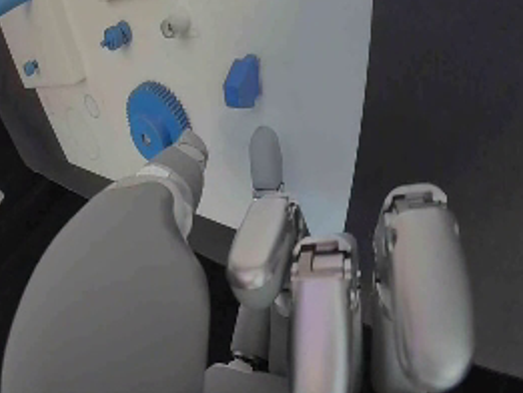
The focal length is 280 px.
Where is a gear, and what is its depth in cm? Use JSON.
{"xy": [153, 109], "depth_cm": 20.3}
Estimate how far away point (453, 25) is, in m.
0.09
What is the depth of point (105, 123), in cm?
27.3
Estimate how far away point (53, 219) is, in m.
0.97
